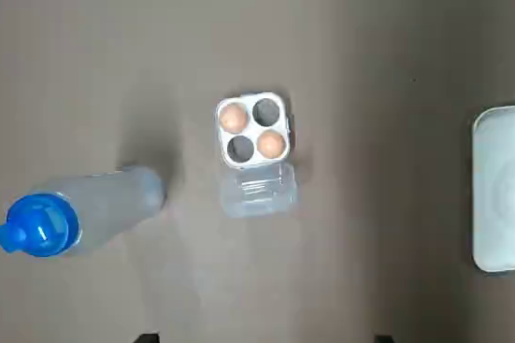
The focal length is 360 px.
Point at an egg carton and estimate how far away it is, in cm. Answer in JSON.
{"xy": [242, 154], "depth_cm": 55.5}
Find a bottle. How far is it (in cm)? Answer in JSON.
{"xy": [69, 215], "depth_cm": 35.1}
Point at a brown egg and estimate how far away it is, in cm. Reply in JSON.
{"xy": [271, 142], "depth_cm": 51.6}
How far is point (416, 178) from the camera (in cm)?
58.4
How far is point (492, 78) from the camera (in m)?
0.554
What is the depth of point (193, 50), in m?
0.542
